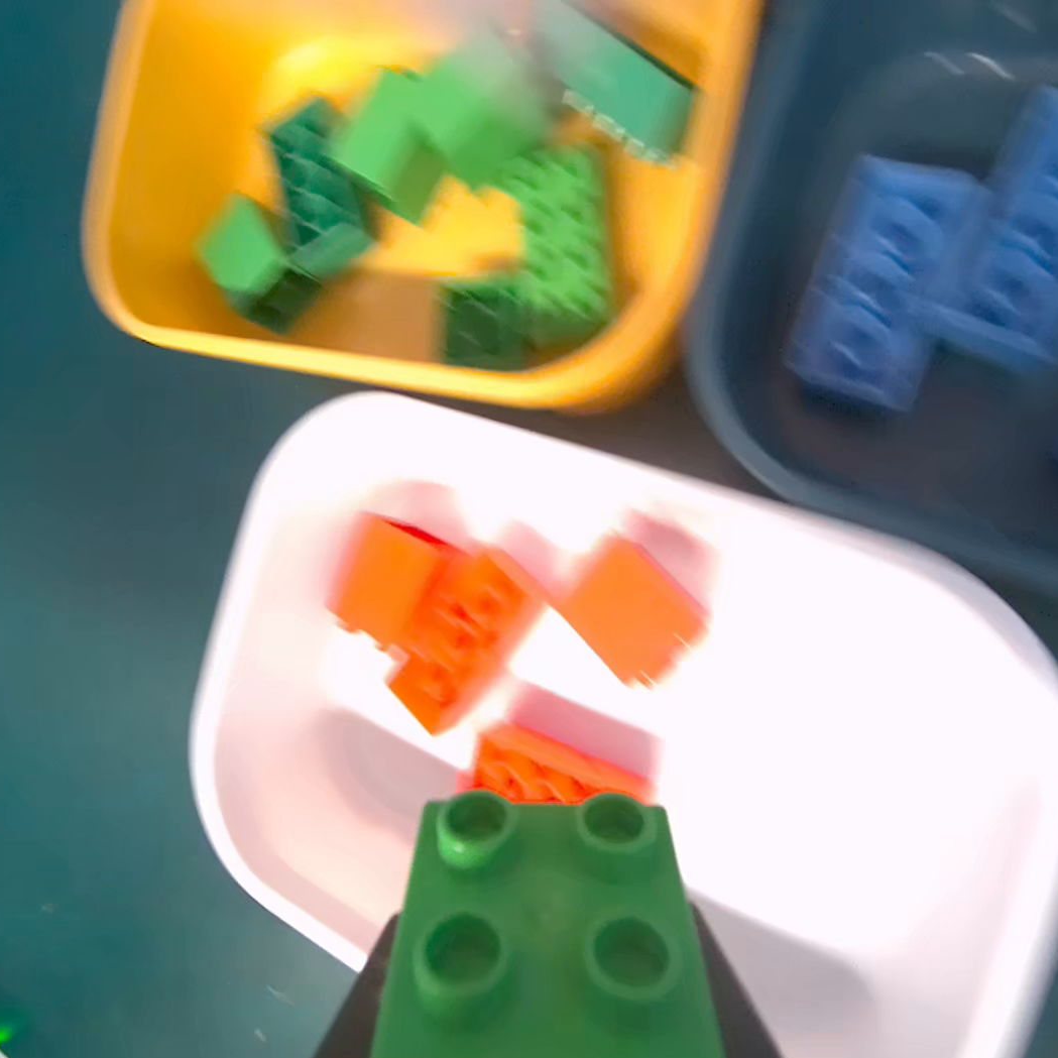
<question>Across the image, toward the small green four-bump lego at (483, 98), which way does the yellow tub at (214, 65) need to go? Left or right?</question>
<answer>Right.</answer>
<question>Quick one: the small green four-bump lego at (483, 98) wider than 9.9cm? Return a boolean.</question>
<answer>False</answer>
